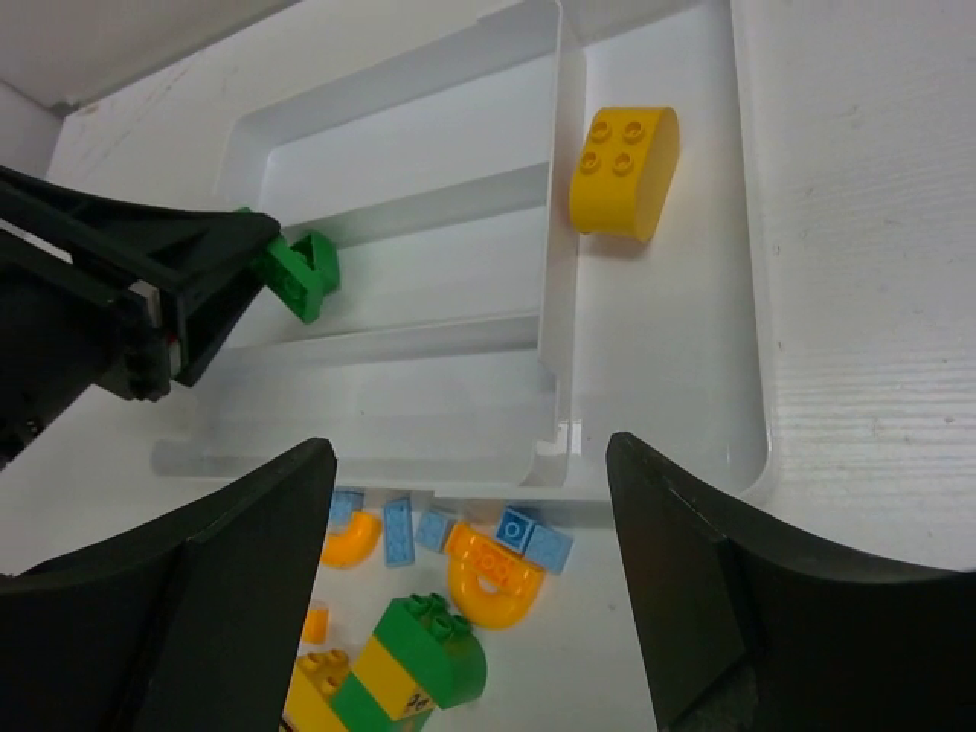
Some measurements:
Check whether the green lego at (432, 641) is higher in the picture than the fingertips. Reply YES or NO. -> NO.
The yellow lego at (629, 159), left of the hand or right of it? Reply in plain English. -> Measured against the claw, the yellow lego at (629, 159) lies right.
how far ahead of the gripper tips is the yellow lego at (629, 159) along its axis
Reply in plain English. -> Ignoring sideways offset, the yellow lego at (629, 159) is ahead of the fingertips along the gripper's axis by 15.7 centimetres.
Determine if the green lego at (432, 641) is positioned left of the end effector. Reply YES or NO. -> YES
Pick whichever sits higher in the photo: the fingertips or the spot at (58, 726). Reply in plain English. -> The fingertips are higher in the photo.
